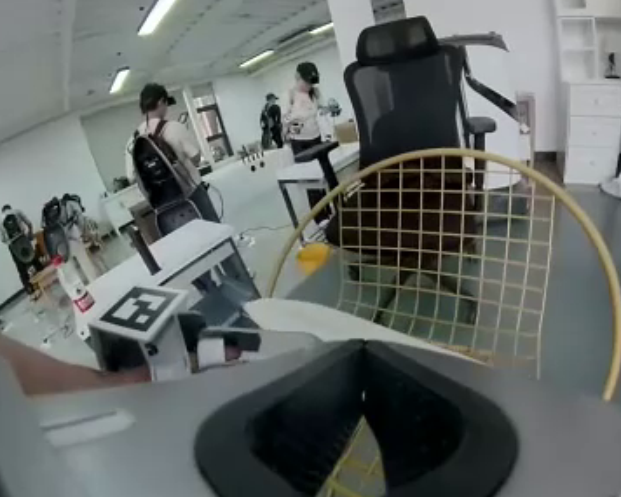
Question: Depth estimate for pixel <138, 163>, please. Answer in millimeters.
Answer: 1634 millimeters

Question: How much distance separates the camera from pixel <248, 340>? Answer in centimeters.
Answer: 20.4 centimeters

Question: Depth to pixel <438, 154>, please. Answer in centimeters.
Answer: 39.4 centimeters

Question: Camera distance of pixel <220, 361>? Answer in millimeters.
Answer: 192 millimeters

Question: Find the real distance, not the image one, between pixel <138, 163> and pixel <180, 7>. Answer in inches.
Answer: 99.8 inches

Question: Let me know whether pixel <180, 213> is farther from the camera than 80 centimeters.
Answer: yes

